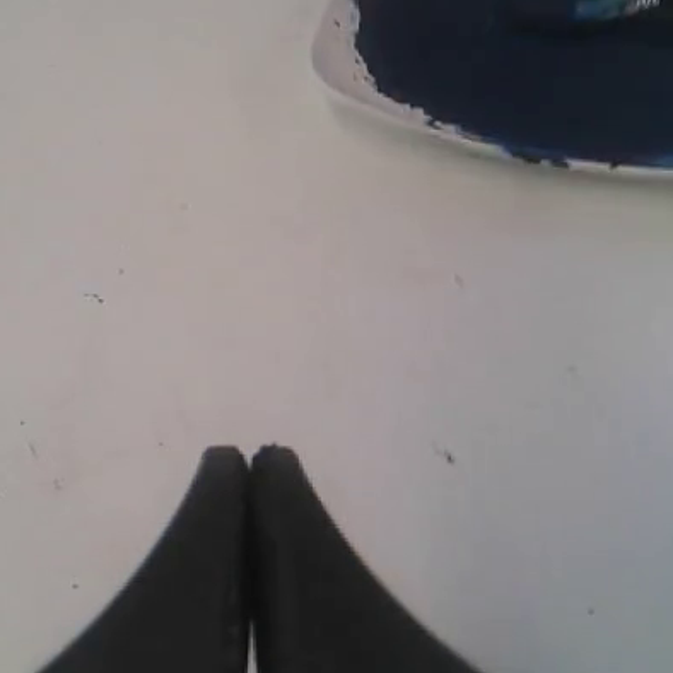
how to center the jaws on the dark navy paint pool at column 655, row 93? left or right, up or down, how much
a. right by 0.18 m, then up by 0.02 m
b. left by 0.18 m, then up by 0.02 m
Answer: a
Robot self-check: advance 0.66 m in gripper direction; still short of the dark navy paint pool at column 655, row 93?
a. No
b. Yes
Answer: a
